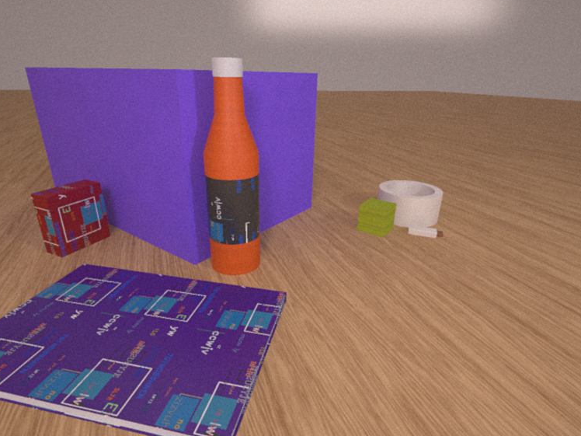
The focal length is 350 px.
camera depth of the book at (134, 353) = 27.5 centimeters
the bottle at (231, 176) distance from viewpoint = 36.0 centimeters
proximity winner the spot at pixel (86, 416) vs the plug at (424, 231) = the spot at pixel (86, 416)
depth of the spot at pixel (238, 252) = 39.5 centimeters
